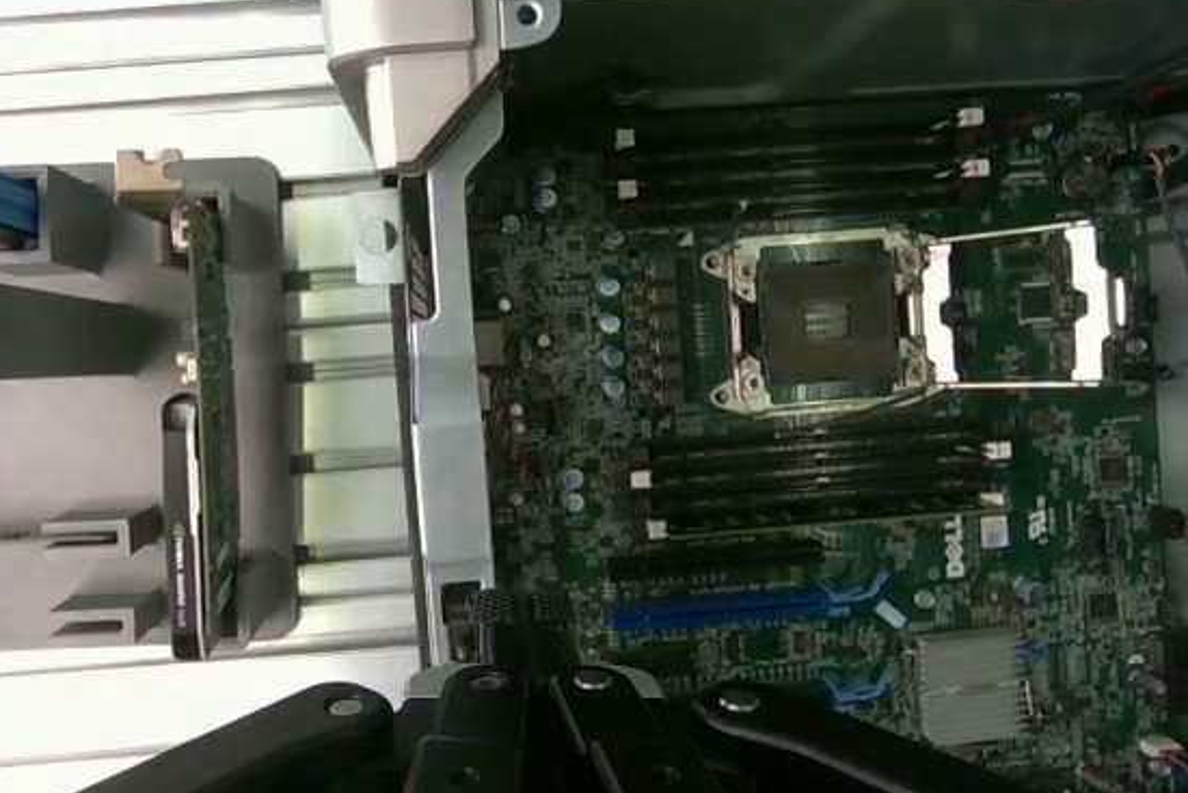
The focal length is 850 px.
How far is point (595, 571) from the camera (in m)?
0.355
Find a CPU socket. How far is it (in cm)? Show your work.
Pixel: (826, 310)
Edges: (728, 326), (920, 315)
Span in pixels = sqrt((920 - 728)^2 + (326 - 315)^2) = 192 px
Real span: about 8.1 cm
Distance from the camera = focal length * real span / span in pixels = 850 * 8.1 / 192 = 35.9 cm
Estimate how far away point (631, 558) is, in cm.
35.2
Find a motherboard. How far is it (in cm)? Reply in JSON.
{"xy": [815, 361], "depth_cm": 35.4}
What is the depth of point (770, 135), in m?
0.352
